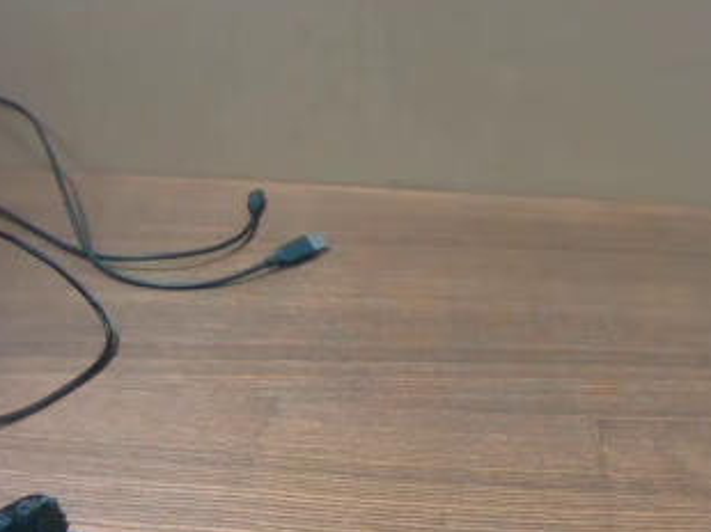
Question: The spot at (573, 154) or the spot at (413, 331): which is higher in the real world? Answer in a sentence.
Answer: It's the spot at (573, 154).

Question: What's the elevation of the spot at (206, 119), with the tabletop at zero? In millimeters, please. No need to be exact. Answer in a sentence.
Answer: Its height is 48 mm.

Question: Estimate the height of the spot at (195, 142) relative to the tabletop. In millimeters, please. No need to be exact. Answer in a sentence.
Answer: It's 28 mm up.

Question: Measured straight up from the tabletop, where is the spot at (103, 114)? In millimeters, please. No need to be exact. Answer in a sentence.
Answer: It's 48 mm up.

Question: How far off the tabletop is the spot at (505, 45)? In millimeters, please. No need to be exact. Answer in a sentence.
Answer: Its height is 121 mm.

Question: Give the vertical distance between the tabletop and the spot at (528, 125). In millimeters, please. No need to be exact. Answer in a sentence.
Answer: Its height is 59 mm.

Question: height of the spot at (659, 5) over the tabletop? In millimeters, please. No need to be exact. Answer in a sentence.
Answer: Its height is 157 mm.

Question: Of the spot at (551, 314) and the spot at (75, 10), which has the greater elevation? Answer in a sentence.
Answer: It's the spot at (75, 10).

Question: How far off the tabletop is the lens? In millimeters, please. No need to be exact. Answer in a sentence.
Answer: The camera is at 249 mm.

